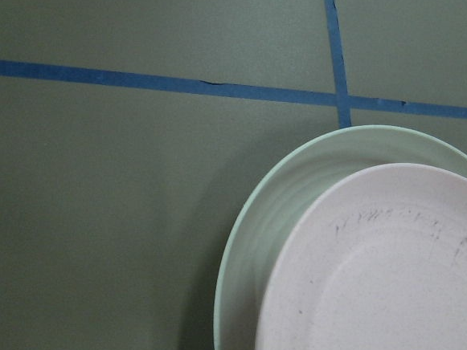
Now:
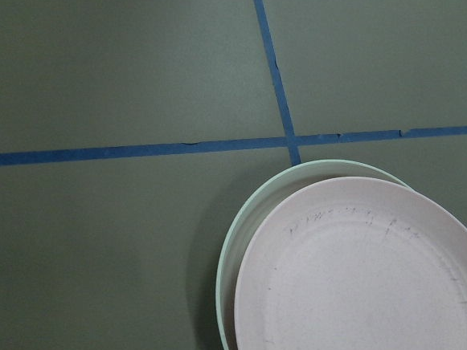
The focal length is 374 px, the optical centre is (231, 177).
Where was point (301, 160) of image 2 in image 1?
[353, 124]
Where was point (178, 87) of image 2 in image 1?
[205, 11]
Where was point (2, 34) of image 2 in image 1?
out of view
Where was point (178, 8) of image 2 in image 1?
out of view
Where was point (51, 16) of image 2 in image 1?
out of view
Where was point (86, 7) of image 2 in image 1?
out of view
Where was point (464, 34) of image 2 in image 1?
out of view
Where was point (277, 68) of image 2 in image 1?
[335, 9]
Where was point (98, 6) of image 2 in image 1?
out of view
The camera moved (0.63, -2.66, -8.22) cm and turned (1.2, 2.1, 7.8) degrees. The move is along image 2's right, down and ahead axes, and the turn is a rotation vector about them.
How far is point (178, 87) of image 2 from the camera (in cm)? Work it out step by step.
Same point in image 1: (205, 11)
Lens distortion: small
Corrected for the turn = (205, 11) rotated by (-1.2, -2.1, -7.8) degrees = (170, 26)
Parallax in y = 26 - 87 = -61 px
Pixels from centre = 26 - 177 = -151 px
Depth = (focal length · move down - pixels from centre · move ahead) / parallax = (374 · (-2.66) - (-151) · (-8.22)) / (-61) = (-994.84 - 1241.22) / (-61) = -2236.06 / (-61) = 36.7 cm
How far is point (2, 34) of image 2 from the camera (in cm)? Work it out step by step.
Same point in image 1: out of view, so can't triangulate
Estimated depth ≈ 33.8 cm
